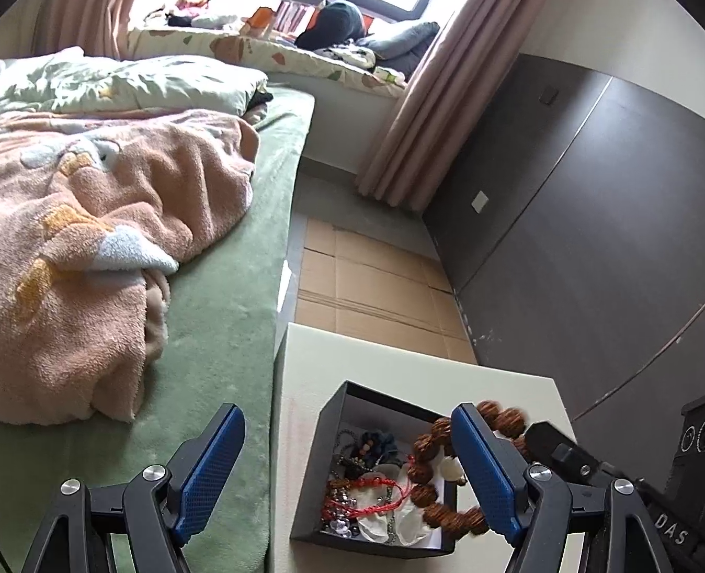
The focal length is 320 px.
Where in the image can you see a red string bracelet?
(370, 498)

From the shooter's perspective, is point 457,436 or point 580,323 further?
point 580,323

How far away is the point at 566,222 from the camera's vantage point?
868 millimetres

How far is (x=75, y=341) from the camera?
0.156 m

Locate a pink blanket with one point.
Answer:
(71, 249)

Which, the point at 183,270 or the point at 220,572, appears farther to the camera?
the point at 183,270

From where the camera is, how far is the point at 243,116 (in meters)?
0.682

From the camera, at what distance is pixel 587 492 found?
0.189 feet

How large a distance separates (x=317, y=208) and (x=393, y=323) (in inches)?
26.61

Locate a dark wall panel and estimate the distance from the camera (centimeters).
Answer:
(604, 217), 72.0 centimeters

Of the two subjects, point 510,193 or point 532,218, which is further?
point 510,193

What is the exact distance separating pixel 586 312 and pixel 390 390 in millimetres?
747

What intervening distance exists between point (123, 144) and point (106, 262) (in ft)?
0.671

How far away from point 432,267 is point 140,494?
59.14 inches

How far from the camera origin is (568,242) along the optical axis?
2.779 ft

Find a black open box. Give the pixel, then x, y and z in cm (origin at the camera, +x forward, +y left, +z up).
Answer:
(314, 485), at (17.9, 2.4, -12.9)

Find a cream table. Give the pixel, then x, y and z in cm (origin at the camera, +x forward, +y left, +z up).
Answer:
[302, 375], at (28.3, 4.6, -8.1)

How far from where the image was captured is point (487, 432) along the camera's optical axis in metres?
0.089

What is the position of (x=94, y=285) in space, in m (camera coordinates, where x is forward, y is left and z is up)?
(0.185, 0.193, 0.007)

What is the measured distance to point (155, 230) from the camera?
27.1 cm

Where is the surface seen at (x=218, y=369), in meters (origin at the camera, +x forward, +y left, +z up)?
(0.252, 0.115, -0.069)

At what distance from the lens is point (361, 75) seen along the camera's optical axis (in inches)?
52.70

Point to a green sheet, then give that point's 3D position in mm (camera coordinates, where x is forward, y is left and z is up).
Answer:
(234, 323), at (294, 114, -34)
